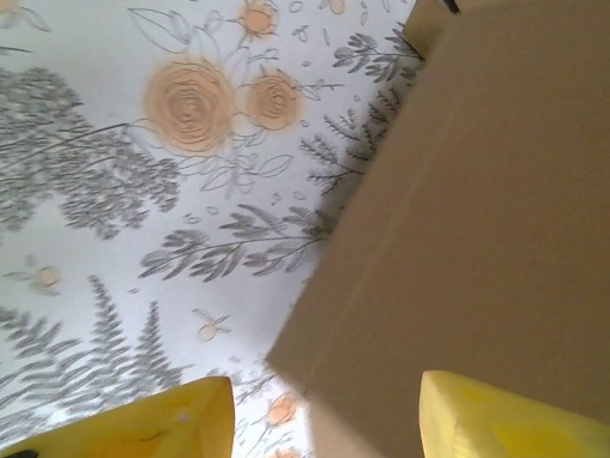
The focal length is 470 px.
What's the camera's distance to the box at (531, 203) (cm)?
approximately 15.3 cm
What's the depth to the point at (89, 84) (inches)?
approximately 7.3 in
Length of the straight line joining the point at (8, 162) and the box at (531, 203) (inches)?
approximately 7.3 in
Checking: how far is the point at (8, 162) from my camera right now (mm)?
approximately 173 mm
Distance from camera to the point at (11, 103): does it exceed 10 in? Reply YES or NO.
NO
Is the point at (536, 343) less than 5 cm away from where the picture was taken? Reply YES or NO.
NO
